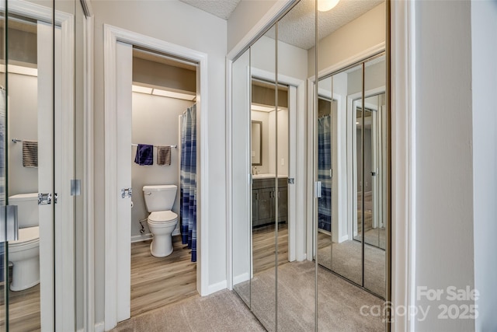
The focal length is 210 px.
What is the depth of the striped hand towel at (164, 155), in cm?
340.0
